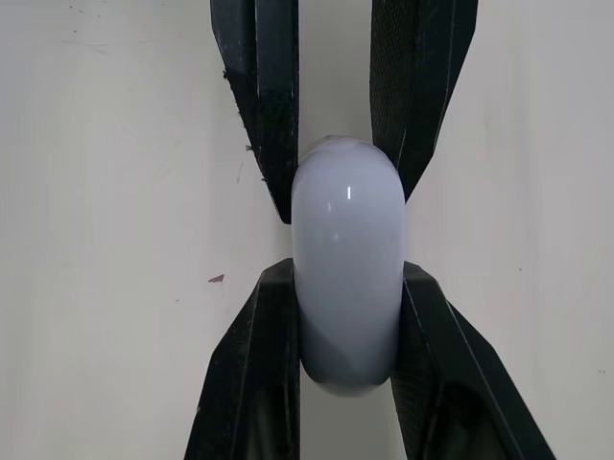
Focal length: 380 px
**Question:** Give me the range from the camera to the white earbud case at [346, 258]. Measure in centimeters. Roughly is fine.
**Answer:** About 6 cm from the camera.

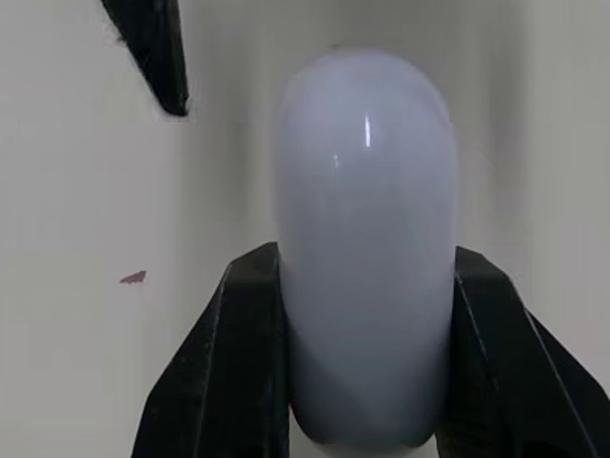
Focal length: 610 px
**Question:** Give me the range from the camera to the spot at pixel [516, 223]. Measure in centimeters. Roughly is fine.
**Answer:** About 19 cm from the camera.

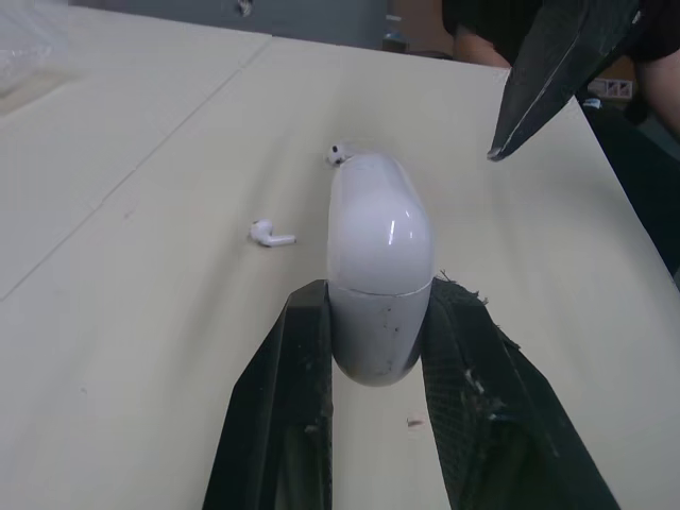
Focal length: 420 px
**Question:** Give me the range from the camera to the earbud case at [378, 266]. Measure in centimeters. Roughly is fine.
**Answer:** About 7 cm from the camera.

